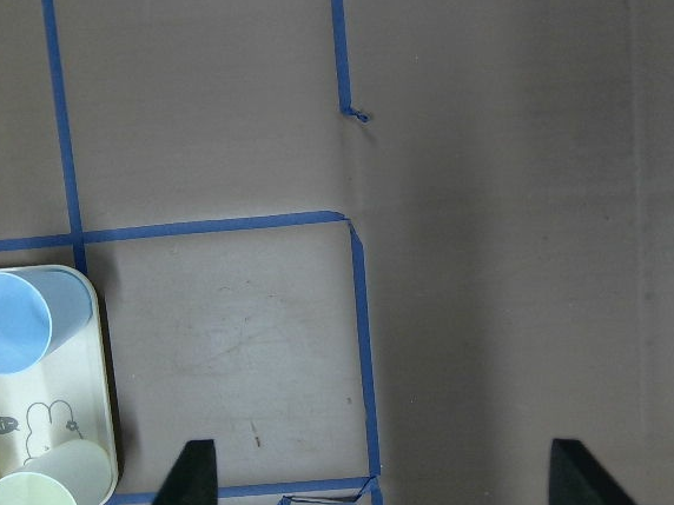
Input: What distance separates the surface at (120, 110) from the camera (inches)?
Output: 18 in
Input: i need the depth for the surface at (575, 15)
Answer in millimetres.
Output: 445 mm
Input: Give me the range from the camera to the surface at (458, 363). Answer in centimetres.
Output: 47 cm
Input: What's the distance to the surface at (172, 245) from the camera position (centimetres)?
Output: 47 cm
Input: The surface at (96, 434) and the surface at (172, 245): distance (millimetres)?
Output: 186 mm
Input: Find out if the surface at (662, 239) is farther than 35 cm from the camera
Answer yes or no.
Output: yes
